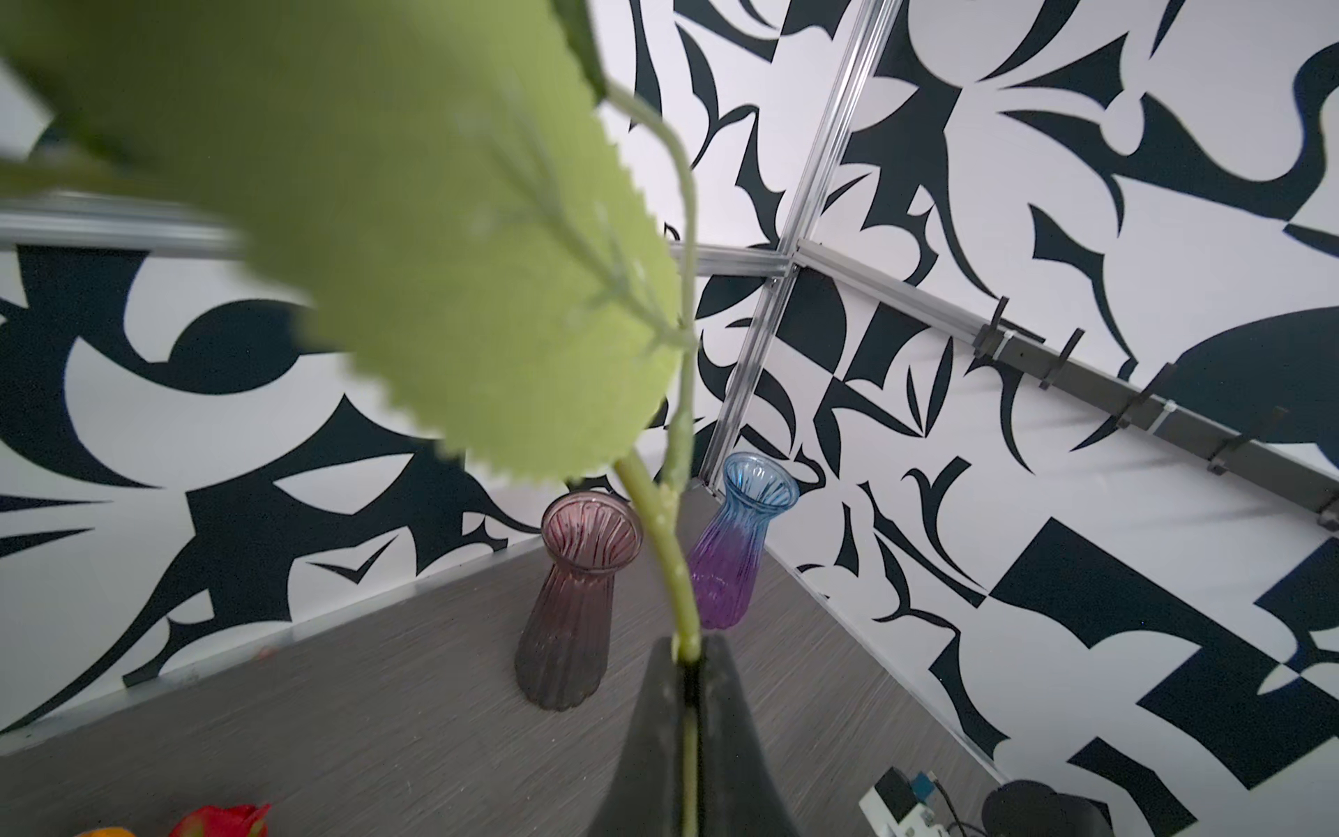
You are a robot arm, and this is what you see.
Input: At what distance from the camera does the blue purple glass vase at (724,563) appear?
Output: 61.9 cm.
